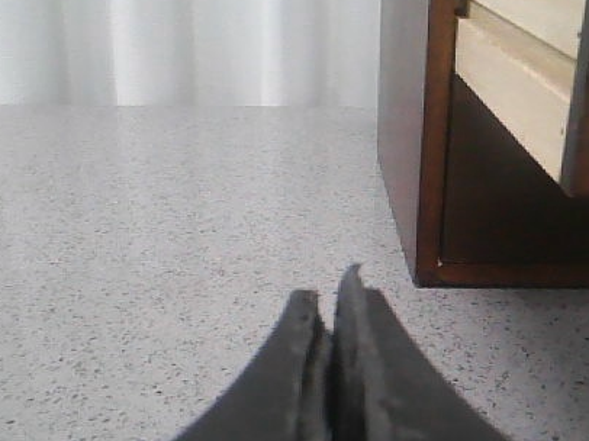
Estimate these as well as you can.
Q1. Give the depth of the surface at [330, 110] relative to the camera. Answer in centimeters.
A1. 77.2

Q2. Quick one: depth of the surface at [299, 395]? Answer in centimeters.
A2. 8.6

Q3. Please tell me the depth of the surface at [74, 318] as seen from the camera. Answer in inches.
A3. 13.9

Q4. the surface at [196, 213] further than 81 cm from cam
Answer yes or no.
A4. no

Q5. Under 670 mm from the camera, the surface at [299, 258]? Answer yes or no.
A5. yes

